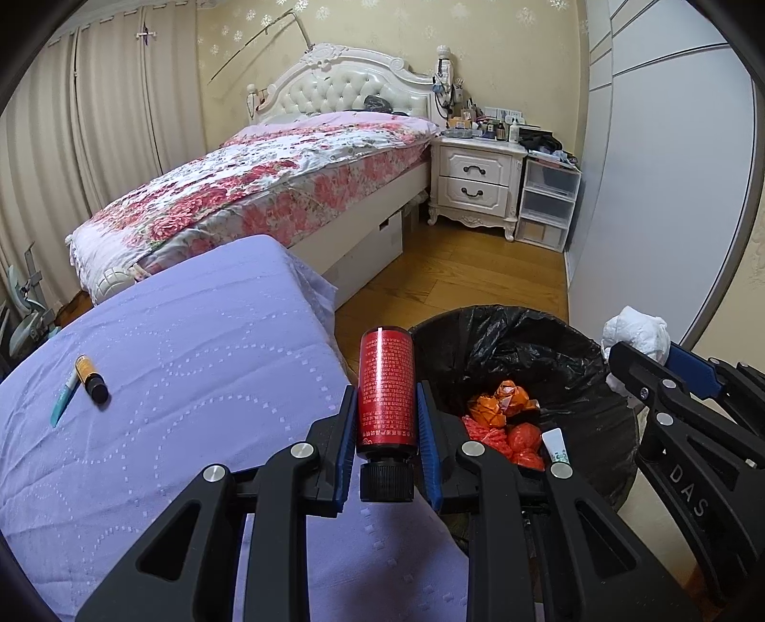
> i wonder if the red bottle is wider than 4 centimeters
No
